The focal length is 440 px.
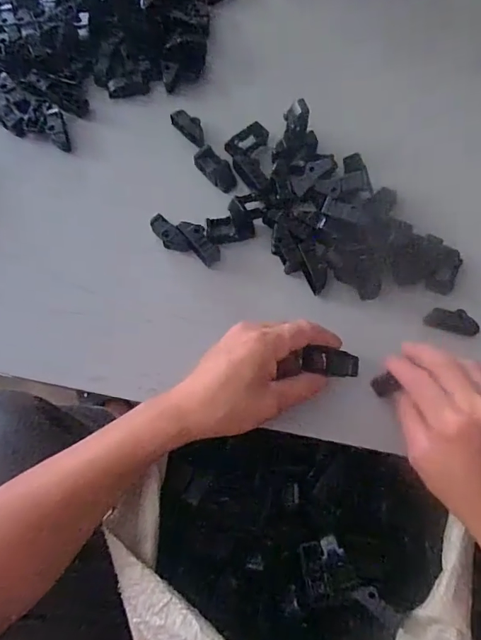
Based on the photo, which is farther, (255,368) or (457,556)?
(457,556)

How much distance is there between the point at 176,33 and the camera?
1.620ft

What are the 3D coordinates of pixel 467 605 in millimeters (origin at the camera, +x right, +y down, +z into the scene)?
(190, 239, 370)

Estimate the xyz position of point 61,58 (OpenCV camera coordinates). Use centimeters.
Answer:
(-19.5, -28.4, 48.0)

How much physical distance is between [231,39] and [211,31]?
0.026 metres

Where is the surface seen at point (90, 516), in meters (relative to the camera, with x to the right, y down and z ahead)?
(-0.124, 0.163, 0.365)

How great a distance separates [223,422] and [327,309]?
16.1 cm

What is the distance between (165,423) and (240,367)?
73mm

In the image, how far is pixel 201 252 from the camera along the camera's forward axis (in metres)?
0.426

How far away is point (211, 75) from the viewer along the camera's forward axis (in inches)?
20.49

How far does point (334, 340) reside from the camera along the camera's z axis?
381mm

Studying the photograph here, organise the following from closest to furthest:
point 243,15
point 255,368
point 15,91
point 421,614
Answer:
point 255,368
point 421,614
point 15,91
point 243,15

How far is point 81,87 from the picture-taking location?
48.0 centimetres

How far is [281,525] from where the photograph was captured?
408 mm

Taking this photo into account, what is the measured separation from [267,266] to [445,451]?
22.6cm

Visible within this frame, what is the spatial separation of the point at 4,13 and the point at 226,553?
62.6 centimetres

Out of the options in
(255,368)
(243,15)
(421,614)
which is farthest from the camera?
(243,15)

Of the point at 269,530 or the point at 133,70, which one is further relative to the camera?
the point at 133,70

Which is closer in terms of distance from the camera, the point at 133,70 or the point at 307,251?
the point at 307,251

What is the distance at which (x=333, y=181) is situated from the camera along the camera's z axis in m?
0.429

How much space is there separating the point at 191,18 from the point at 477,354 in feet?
1.567

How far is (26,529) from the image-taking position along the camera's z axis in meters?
0.333

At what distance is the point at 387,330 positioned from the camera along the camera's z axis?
0.417m
